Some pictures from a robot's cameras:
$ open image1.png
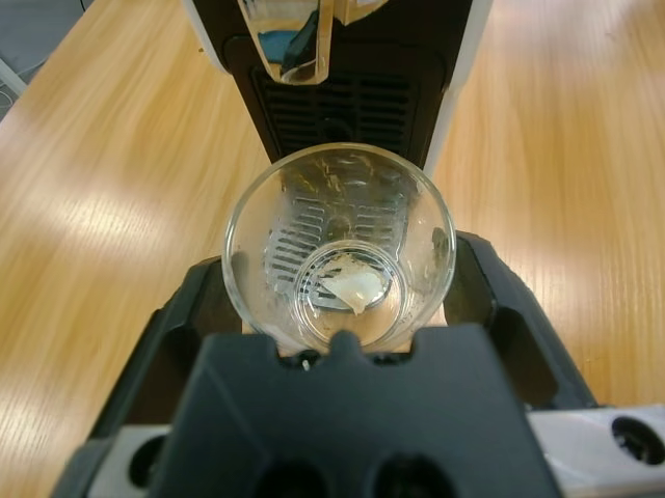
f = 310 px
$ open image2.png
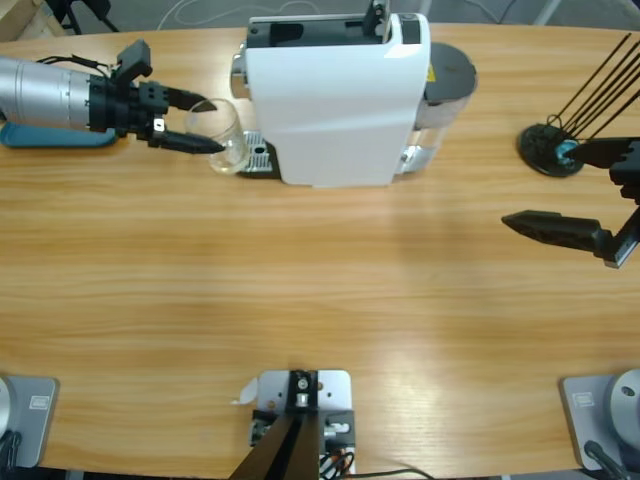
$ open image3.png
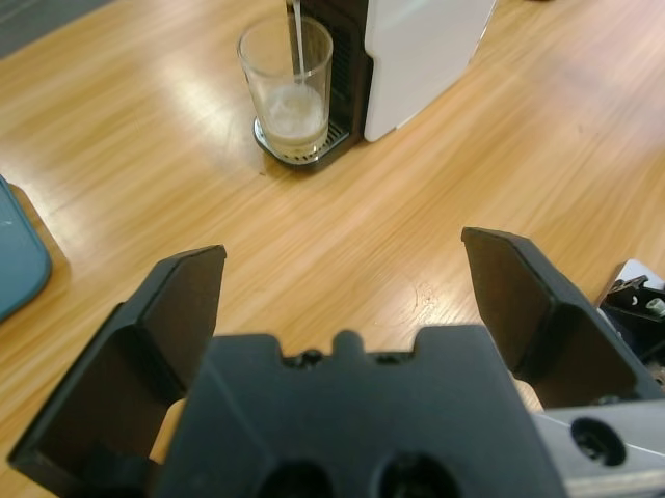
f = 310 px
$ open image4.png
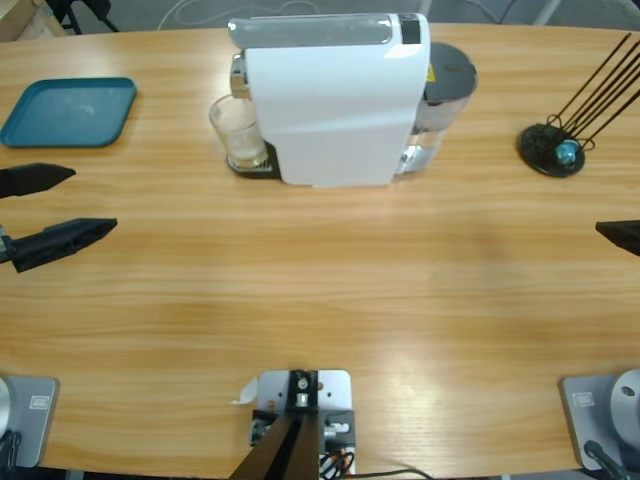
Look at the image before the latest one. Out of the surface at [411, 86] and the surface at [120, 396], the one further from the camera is the surface at [411, 86].
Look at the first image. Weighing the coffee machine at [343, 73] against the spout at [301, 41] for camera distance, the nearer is the spout.
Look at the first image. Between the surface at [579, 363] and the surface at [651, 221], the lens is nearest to the surface at [579, 363].
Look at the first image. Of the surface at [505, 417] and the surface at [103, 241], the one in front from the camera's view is the surface at [505, 417].
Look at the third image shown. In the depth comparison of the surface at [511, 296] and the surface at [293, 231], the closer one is the surface at [511, 296].
